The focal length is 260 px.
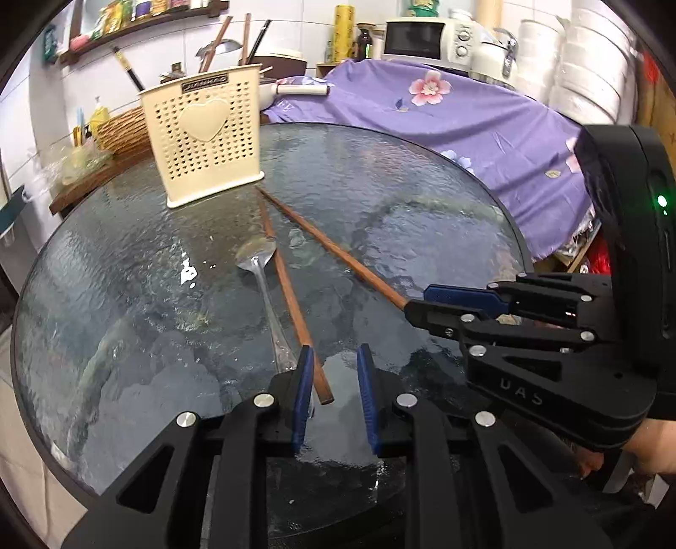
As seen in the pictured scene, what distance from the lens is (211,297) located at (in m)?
0.177

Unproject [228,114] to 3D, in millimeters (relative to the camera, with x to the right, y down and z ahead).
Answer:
(-124, -195, 229)

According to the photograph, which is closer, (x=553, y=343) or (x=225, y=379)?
(x=553, y=343)

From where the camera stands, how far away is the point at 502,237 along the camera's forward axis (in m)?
0.254

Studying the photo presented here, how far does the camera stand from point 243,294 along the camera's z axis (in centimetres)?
18.1

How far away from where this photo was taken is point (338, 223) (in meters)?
0.248

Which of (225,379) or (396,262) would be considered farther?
(396,262)

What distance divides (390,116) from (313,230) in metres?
0.740

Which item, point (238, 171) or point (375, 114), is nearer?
point (238, 171)

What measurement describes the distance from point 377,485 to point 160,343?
0.161 metres

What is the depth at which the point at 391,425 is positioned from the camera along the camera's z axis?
0.069 meters

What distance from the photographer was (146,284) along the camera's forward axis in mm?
183

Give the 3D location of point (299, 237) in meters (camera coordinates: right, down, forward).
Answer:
(-0.034, -0.043, 0.230)

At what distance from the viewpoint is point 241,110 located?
0.766 feet

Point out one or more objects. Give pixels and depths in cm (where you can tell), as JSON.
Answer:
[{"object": "purple flowered cloth", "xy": [464, 126], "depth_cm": 60.2}, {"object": "metal spoon", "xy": [257, 257], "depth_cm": 18.9}, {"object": "wicker basket", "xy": [123, 131]}, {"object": "cream perforated utensil holder", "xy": [203, 135], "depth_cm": 22.9}, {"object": "round glass table", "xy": [402, 202]}, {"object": "microwave", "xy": [427, 40]}]

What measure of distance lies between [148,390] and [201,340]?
2.05 inches

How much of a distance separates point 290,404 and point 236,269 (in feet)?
0.483

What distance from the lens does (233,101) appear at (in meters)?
0.222
